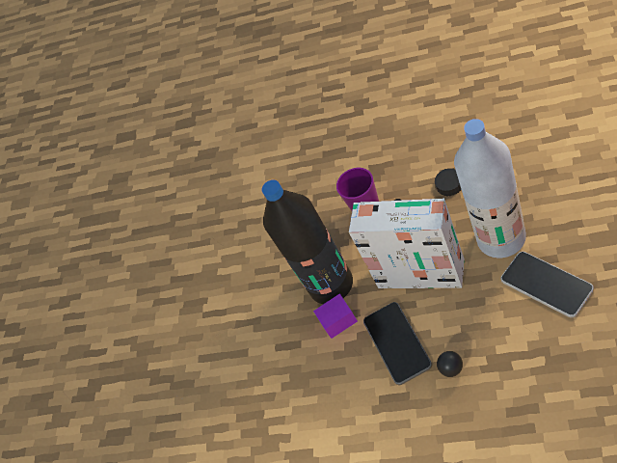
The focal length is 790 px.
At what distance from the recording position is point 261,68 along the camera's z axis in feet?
6.160

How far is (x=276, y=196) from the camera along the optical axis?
123.8 centimetres

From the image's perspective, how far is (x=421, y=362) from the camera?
132.9 cm

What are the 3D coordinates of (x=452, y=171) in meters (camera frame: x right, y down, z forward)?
(0.276, -0.115, 1.510)

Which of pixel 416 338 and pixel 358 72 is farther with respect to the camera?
pixel 358 72

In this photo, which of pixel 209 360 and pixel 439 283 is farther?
pixel 209 360

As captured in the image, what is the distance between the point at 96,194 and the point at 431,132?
774mm

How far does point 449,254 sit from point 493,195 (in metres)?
0.124

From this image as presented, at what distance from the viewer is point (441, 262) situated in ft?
4.352

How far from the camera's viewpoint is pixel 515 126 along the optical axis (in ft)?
5.057

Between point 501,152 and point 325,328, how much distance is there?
435mm

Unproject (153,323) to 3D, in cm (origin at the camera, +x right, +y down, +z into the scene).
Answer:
(-30.4, 18.1, 157.0)

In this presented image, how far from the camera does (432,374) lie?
4.329ft

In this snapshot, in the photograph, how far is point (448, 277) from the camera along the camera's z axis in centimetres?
136.4

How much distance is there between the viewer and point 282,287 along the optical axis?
151.5 centimetres

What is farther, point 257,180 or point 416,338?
point 257,180

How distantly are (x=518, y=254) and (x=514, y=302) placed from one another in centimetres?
9.1
